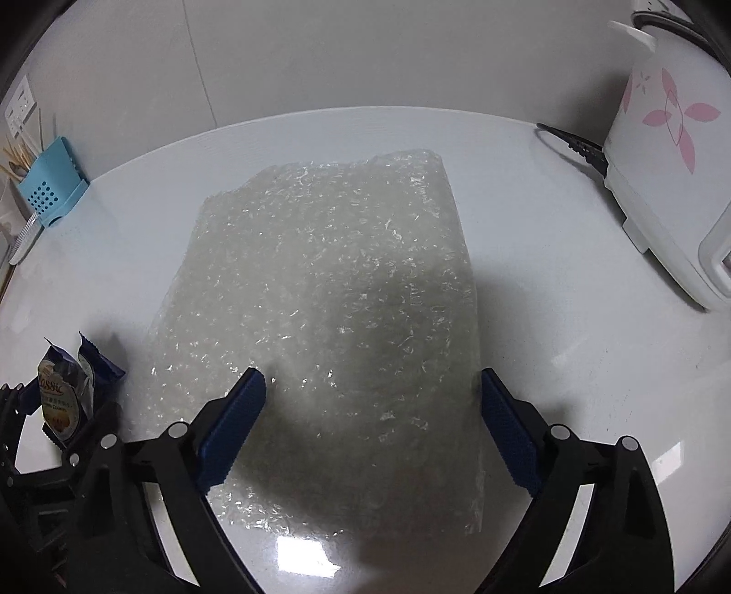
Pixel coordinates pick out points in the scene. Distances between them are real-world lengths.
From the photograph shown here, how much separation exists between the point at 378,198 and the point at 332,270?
6.2 cm

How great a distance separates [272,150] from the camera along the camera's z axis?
22.6 centimetres

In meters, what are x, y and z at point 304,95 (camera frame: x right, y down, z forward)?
(-0.077, -0.231, 0.255)

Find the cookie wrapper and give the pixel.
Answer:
[69,393]

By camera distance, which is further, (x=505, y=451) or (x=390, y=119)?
(x=390, y=119)

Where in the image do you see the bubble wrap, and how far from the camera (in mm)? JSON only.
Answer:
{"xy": [329, 283], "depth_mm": 142}

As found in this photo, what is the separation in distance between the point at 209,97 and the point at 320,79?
0.142 meters

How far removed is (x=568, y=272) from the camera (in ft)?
0.487

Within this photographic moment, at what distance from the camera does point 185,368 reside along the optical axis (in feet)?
0.399

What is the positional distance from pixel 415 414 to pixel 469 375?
0.098 ft

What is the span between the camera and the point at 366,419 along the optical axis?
0.358 ft

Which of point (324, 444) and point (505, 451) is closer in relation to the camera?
point (505, 451)

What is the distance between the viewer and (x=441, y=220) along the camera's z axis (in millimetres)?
166

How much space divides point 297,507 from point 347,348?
7.6 centimetres

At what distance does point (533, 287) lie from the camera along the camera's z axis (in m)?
0.143

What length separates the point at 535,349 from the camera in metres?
0.124

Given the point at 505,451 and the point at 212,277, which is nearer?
the point at 505,451

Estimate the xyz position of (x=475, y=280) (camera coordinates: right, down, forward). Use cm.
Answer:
(5.6, -0.9, 14.6)

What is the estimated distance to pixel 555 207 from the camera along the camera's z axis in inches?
7.11
